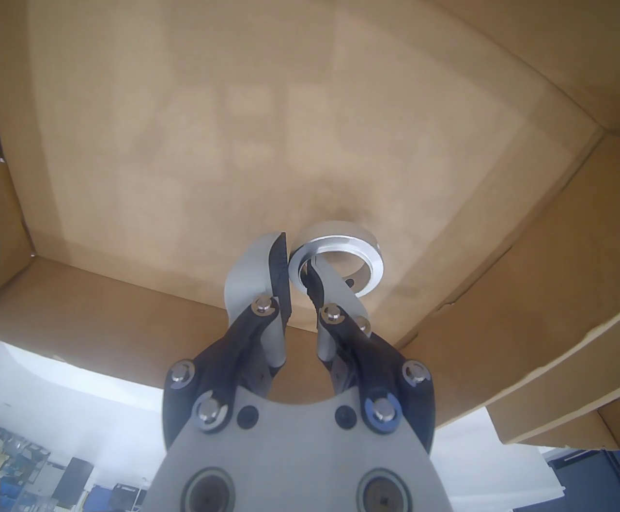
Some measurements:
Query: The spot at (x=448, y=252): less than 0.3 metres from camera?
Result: Yes.
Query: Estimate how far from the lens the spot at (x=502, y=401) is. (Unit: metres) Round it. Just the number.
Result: 0.19
